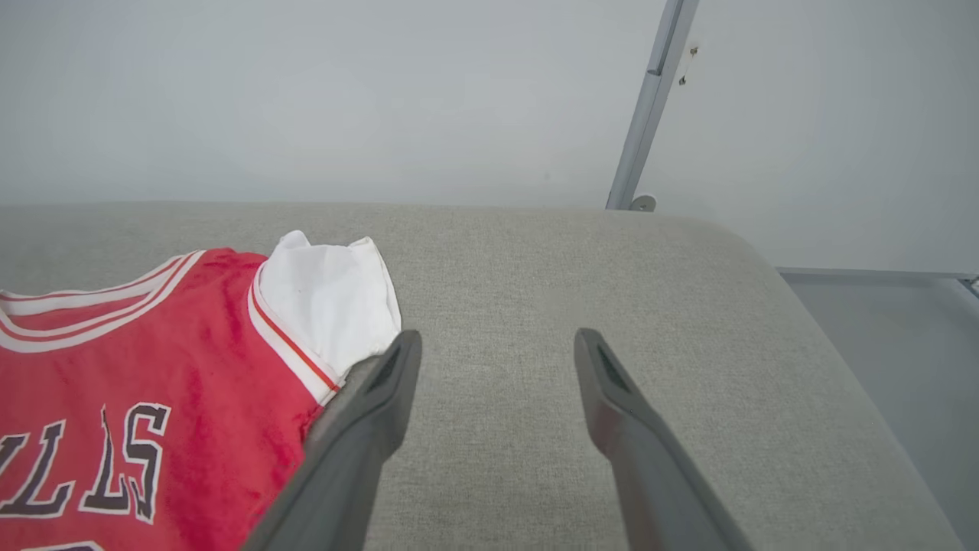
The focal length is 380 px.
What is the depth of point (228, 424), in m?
0.215
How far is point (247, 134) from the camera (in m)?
0.478
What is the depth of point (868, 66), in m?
0.513
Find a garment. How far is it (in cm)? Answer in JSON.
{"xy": [174, 370], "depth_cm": 23.7}
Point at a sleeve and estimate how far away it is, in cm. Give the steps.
Position in the image: (324, 289)
Edges: (272, 345), (380, 256)
Apparent span = √((380 - 272)² + (345 - 256)²) = 140 px
Real span ≈ 10.6 cm
Distance = focal length · real span / apparent span = 380 · 10.6 / 140 = 28.8 cm
